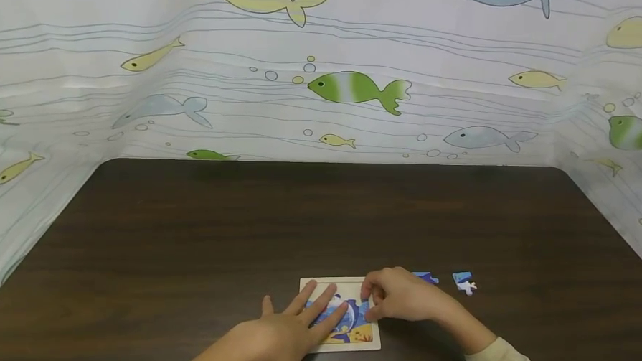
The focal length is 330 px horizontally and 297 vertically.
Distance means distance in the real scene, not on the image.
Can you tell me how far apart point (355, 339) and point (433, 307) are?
12.8 centimetres

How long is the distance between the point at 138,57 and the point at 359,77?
12.32 inches

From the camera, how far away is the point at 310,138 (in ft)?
2.080

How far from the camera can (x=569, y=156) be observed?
66.1 centimetres

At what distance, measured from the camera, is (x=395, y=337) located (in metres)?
0.463

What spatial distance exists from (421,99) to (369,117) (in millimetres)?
96

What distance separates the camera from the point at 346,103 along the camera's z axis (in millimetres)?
566

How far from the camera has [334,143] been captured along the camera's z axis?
63.7 cm

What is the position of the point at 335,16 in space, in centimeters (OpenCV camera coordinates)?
(1.9, -25.2, 43.9)

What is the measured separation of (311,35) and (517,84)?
337 mm

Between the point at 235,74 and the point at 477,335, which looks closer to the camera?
the point at 477,335

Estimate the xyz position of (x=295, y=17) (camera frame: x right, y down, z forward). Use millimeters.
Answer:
(-35, -248, 438)

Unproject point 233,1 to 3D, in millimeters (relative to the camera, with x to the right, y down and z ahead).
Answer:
(-114, -261, 424)

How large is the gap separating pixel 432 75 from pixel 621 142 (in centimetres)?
36.2

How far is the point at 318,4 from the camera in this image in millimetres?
422

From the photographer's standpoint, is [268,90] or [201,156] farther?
[201,156]

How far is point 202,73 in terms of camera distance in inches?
20.72

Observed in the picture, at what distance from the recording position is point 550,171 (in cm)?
75.0

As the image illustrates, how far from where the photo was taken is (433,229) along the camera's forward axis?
587mm

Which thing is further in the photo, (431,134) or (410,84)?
(431,134)

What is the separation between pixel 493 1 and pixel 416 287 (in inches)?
17.04
